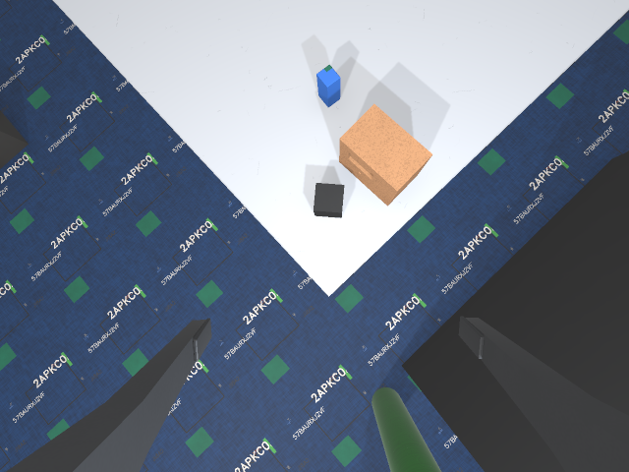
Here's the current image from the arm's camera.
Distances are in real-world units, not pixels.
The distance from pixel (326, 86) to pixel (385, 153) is 12.1 centimetres.
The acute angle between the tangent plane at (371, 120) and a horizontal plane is 0°.
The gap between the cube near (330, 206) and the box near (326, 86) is 11.7 centimetres.
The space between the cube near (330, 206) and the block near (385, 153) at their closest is 2.6 centimetres.
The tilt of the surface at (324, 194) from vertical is 90°.
